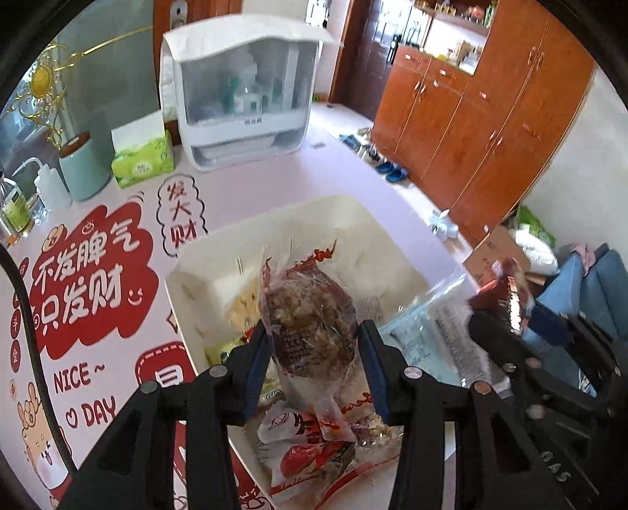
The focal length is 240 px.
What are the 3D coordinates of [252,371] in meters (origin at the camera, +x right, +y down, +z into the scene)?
(-0.021, 0.038, 0.080)

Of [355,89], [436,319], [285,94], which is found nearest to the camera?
[436,319]

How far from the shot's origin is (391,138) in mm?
1760

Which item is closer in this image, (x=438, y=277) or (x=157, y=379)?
(x=157, y=379)

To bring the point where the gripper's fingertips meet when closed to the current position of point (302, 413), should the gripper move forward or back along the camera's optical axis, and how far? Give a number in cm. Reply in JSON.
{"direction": "forward", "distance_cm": 4.9}

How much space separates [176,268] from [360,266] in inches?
9.32

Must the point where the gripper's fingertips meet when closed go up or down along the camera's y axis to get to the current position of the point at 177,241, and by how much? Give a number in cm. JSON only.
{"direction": "up", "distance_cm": 7.2}

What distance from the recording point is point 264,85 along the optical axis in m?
0.331

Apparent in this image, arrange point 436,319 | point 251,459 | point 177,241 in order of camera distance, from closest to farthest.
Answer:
point 251,459 → point 436,319 → point 177,241

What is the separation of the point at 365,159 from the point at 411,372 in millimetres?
1984

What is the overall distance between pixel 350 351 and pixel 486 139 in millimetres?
1666

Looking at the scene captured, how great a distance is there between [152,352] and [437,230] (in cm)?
157.6

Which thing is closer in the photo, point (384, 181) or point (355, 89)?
point (384, 181)

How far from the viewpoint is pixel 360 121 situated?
234.2cm

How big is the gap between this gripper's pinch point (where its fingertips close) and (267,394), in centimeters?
12.6

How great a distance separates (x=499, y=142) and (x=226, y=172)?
60.56 inches

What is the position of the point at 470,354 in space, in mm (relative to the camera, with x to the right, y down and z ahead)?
(143, 80, 173)

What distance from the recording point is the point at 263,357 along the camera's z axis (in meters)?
0.093

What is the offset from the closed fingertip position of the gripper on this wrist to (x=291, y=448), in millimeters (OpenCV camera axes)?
(-17, 113, 24)

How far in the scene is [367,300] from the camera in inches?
10.36

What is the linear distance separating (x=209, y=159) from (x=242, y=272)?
254 mm

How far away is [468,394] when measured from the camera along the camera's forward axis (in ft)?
0.207

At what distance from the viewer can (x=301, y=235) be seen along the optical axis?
0.318 m

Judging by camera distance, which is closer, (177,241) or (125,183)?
(177,241)

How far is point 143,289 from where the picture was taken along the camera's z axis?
273 mm

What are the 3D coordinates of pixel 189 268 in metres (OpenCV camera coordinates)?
(-0.137, 0.003, 0.247)

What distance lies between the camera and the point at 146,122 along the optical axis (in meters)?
0.341
